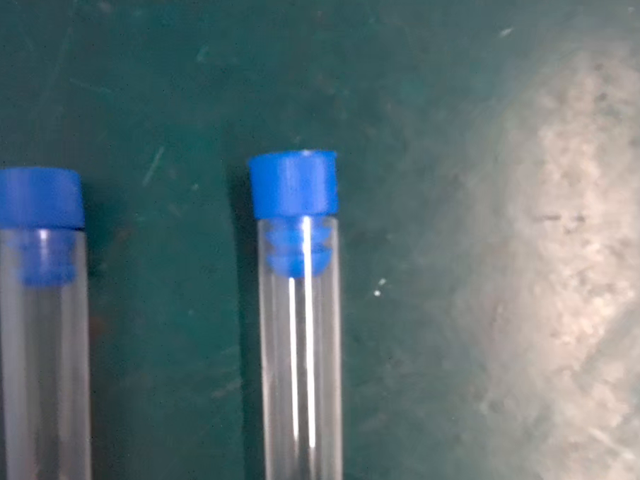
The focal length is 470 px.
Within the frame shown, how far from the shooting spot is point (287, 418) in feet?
0.283

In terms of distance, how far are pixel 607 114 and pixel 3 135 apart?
12.1 cm

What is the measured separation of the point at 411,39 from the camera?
0.098 metres

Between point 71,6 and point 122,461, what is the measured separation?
0.088 meters

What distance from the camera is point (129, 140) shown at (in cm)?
9.8

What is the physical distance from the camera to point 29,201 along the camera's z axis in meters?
0.087

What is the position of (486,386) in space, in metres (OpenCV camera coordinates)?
(0.033, 0.028, 0.094)

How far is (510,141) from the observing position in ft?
0.316

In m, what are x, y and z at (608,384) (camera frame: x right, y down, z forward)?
(0.056, 0.027, 0.093)

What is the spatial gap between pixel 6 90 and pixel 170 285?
0.051 meters

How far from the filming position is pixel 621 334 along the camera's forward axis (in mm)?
94

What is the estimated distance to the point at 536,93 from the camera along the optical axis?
97mm

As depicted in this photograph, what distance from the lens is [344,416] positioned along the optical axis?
9.4 centimetres

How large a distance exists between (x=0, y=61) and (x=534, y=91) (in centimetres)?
10.8

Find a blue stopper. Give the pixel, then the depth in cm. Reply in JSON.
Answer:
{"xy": [293, 192], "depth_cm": 8.4}
